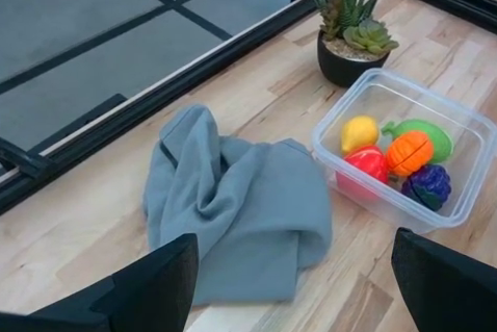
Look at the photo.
Prompt: Looking at the image, does the orange toy pumpkin sit to the right of the end effector?
Response: Yes.

Prompt: Along the approach axis, how far is the orange toy pumpkin ahead of the jaws?
Response: Something like 254 millimeters.

Prompt: What's the depth to the purple fruit?
Response: Roughly 352 millimeters.

Prompt: How far should the hand move laterally to line up with the purple fruit?
Response: Maybe 162 millimeters to the right.

Prompt: Tell me the sideways offset of the grey cloth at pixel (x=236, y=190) relative to the end effector.
Response: Roughly 34 millimeters to the left.

Prompt: Given the gripper's current pointing direction, how far ahead of the fingertips is the grey cloth?
Response: About 187 millimeters along the axis.

